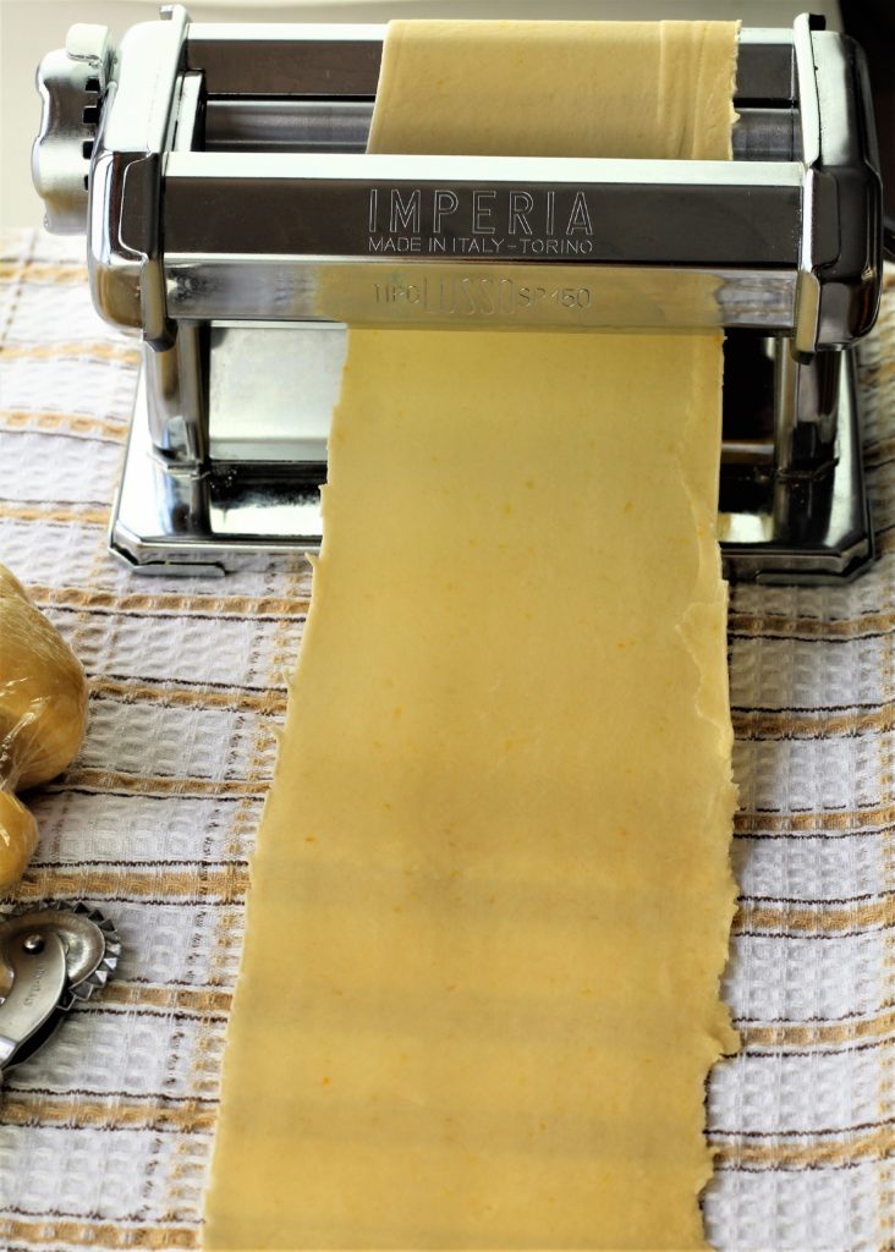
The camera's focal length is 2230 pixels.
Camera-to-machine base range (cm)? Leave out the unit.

63.4

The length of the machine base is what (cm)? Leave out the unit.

21.2

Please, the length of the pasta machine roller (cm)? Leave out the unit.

21.8

